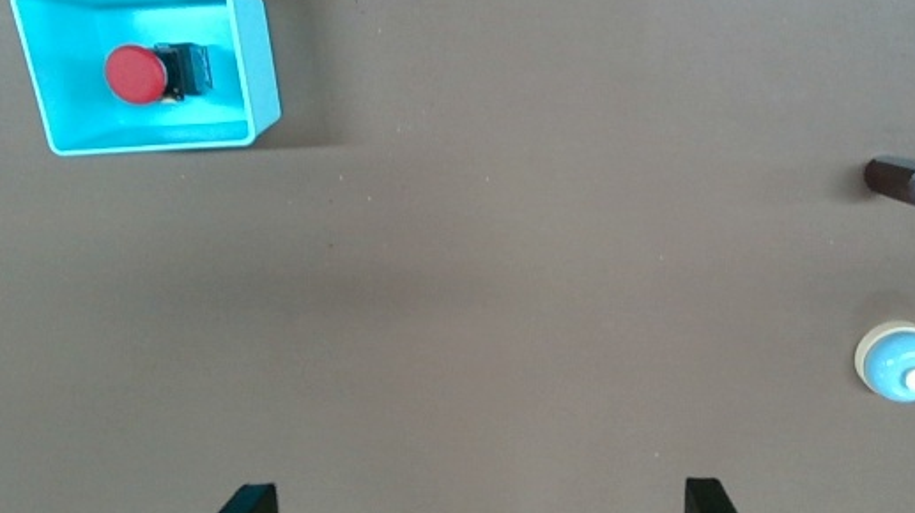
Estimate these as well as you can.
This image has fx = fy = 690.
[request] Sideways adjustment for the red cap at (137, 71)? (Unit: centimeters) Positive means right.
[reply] -24.4
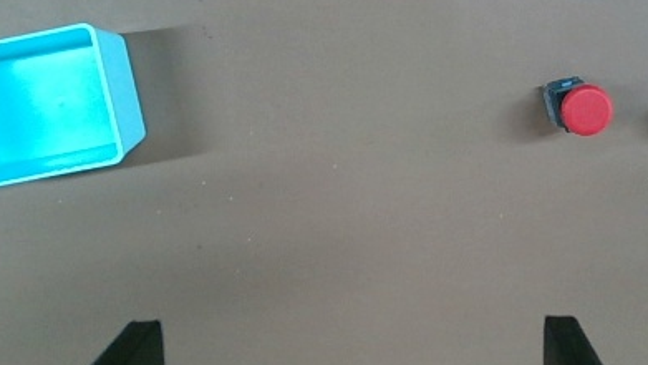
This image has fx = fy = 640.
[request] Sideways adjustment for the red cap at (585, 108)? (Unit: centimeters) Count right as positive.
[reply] 15.1
